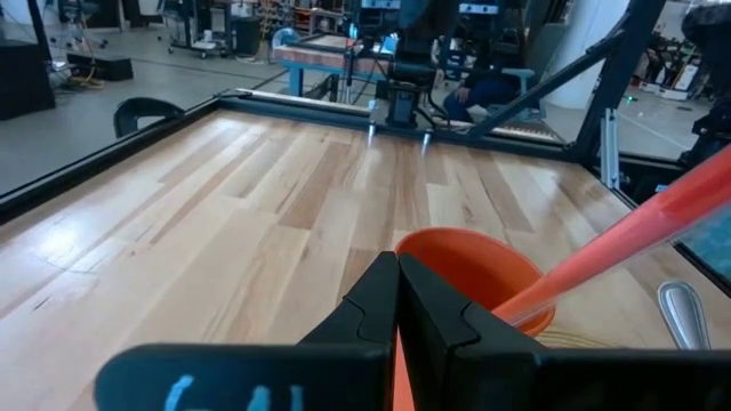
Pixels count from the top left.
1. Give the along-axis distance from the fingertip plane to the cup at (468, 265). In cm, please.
10.9 centimetres
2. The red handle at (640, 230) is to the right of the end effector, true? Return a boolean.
true
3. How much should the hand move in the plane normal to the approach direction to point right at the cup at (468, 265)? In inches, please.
2.1 inches to the right; 2.2 inches down
